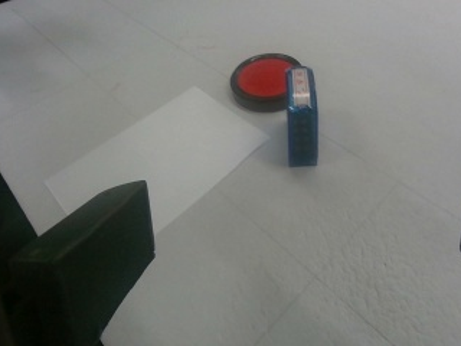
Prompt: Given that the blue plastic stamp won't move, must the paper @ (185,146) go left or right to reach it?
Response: right

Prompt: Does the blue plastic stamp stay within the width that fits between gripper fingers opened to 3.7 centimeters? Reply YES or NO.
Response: YES.

